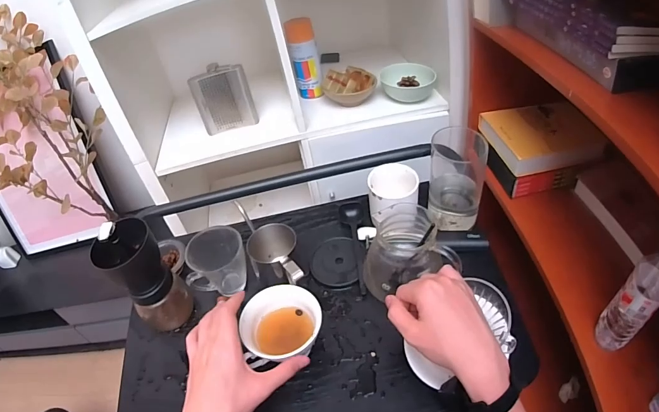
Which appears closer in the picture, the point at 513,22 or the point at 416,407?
the point at 416,407

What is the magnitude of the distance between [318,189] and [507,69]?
0.54 metres

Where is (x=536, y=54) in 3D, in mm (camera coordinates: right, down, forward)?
(353, -249, 544)

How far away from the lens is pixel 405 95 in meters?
0.89

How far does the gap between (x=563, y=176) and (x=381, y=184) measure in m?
0.46

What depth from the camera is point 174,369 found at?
0.50 m

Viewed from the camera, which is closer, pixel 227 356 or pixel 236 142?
pixel 227 356

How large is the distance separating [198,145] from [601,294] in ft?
3.03

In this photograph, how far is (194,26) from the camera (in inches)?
43.11

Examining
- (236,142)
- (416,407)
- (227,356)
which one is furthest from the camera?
(236,142)

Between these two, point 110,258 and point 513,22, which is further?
point 513,22

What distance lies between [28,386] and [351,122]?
164.1 cm

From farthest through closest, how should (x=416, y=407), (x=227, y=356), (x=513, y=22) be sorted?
(x=513, y=22) → (x=416, y=407) → (x=227, y=356)

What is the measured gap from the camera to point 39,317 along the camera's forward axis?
3.777 feet

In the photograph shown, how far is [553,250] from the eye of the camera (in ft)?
2.18

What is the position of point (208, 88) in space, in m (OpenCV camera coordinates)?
(-0.257, -0.263, 0.802)

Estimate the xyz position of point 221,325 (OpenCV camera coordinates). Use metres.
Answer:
(-0.116, 0.132, 0.401)

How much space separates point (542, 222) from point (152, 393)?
76.6 centimetres

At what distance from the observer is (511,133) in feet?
2.46

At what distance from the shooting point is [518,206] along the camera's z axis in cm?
74.7

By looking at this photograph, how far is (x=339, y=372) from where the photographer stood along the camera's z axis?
1.545 feet

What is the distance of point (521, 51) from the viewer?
555 mm

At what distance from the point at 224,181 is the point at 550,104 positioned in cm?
111.7
